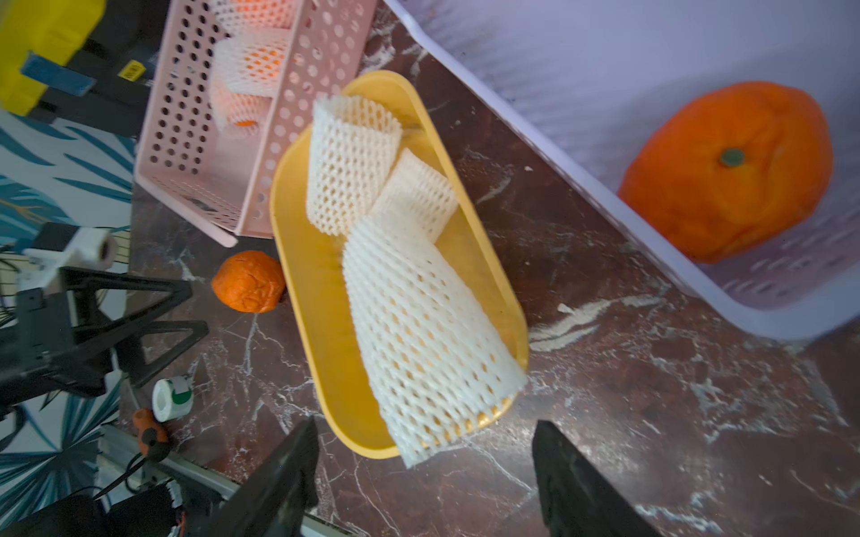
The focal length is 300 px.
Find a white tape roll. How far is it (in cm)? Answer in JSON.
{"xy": [171, 392], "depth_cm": 41.8}
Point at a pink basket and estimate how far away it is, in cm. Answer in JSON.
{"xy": [207, 174], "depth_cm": 44.2}
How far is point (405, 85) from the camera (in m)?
0.21
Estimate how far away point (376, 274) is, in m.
0.20
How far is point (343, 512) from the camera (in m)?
0.29
